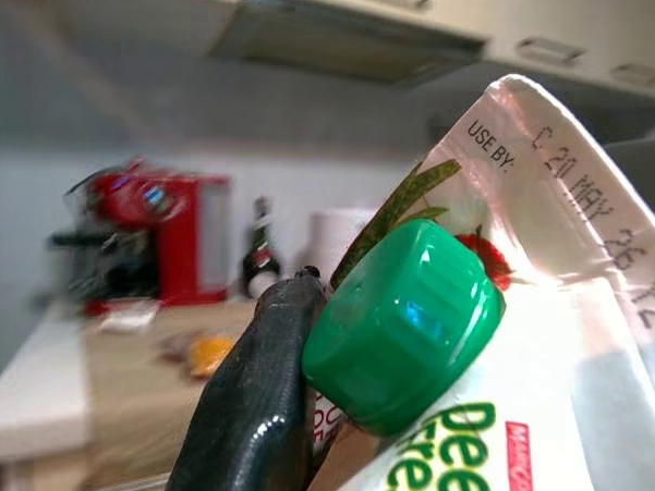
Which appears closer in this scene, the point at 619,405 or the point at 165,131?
the point at 619,405

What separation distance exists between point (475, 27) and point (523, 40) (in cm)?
14.1

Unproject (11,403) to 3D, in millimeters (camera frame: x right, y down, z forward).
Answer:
(-342, 171, 482)

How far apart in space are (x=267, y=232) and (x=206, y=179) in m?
0.214

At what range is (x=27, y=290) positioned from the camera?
36.02 inches

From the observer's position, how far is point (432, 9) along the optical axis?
87.5 centimetres

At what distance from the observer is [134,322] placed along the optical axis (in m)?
0.771

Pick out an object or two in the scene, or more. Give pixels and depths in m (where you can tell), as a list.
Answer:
- white carton (548,401)
- green screw cap (404,323): 0.063 m

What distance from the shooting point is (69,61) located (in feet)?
2.982

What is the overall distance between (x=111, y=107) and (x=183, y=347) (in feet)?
2.030

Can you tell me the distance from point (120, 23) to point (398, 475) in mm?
998

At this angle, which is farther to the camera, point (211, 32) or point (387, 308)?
point (211, 32)

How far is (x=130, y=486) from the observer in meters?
0.491

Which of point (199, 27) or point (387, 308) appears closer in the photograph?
point (387, 308)

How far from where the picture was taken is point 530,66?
1.008 meters

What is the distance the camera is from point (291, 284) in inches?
3.27

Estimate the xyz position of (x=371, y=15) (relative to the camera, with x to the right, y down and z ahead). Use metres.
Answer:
(0.081, -0.426, 0.822)

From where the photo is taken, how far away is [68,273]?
3.091 ft
